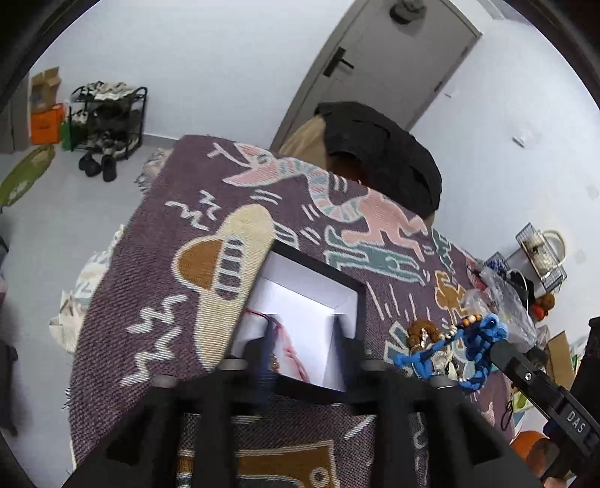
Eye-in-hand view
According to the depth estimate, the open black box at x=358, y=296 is 22.0 centimetres from the camera.
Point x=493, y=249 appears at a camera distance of 79.7 centimetres.
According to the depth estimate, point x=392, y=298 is 32.5 centimetres from the camera.
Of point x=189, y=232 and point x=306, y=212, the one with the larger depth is point x=306, y=212.
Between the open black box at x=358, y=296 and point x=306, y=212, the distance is 18.0 centimetres.
